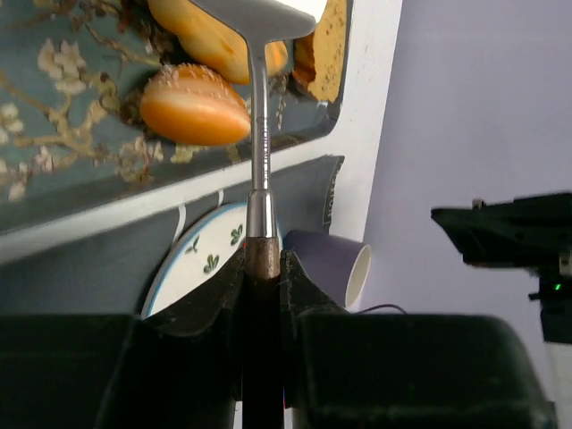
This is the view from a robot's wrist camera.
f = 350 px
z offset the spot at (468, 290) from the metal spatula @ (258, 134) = 27.3 inches
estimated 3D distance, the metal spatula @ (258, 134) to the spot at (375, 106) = 23.6 inches
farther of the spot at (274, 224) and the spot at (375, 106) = the spot at (375, 106)
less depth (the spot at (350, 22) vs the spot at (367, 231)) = the spot at (350, 22)
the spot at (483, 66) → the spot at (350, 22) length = 14.3 inches
